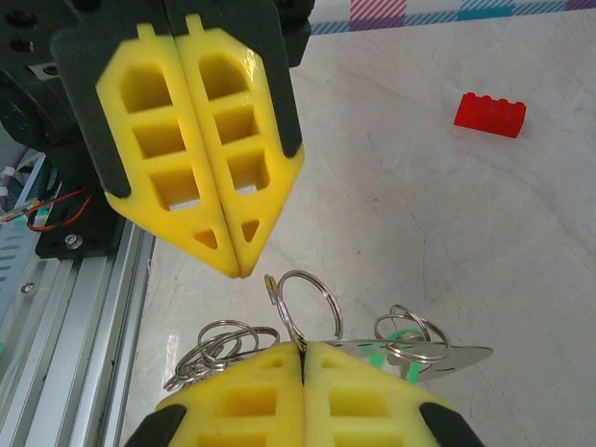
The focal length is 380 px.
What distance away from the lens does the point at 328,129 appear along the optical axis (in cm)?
41.2

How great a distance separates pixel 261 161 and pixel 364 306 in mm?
210

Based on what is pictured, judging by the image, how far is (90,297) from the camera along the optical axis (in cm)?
30.3

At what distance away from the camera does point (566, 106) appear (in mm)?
414

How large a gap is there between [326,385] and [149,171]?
6.2cm

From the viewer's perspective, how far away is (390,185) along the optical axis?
1.175ft

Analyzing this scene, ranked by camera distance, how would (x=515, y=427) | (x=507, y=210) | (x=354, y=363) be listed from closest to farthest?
(x=354, y=363) < (x=515, y=427) < (x=507, y=210)

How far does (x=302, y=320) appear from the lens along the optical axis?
0.921ft

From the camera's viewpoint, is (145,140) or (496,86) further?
(496,86)

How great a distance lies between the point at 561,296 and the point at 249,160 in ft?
0.941

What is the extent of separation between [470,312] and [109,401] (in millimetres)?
263

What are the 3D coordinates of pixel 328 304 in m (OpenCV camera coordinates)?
(0.023, 0.061, 0.287)

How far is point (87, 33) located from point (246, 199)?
0.052 metres

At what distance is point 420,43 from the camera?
512mm

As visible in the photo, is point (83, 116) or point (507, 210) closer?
point (83, 116)

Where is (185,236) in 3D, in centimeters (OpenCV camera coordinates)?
(-2.8, 0.3, 9.5)

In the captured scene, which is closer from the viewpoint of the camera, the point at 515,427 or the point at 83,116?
the point at 83,116

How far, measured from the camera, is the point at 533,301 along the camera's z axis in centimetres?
28.0

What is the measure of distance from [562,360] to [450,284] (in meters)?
0.085

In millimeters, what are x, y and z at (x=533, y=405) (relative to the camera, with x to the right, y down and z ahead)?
(149, 115, 238)

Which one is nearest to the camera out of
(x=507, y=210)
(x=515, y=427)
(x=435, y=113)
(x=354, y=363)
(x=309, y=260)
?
(x=354, y=363)

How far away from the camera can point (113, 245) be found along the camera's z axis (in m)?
0.322

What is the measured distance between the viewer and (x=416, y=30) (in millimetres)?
536
